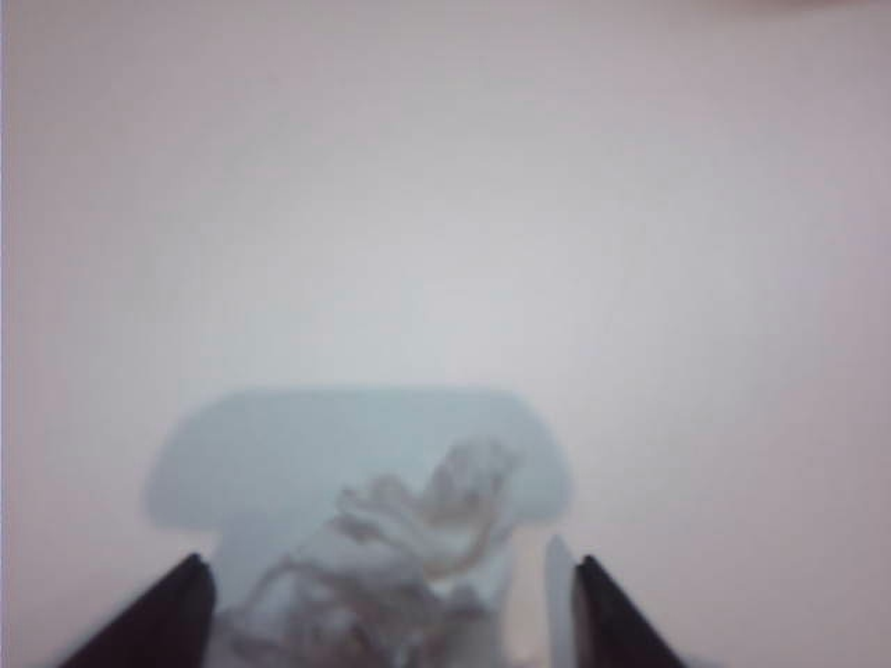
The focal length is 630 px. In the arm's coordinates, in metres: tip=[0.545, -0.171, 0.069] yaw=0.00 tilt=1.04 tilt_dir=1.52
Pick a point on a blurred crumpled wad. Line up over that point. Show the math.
Blurred crumpled wad: pixel (419, 523)
Spot straight below the gripper: (394, 593)
Error right in the image ≈ 0.004 m
Error up in the image ≈ 0.013 m
Image right, in the arm's axes = (cos(yaw), sin(yaw)) = (cos(0.00), sin(0.00)) = (1.000, 0.000)
Image up, in the arm's axes = (-sin(yaw), cos(yaw)) = (0.000, 1.000)
Move = error right × image right + error up × image up = 0.004 × (1.000, 0.000) + 0.013 × (0.000, 1.000) = (0.004, 0.013) m
Goal = tip + move = (0.545, -0.171) + (0.004, 0.013) = (0.549, -0.158) m
Length of the move = √(0.004² + 0.013²) = 0.014 m
Lined up to begin with (within 0.02 m)? 0.014 < 0.02, so yes
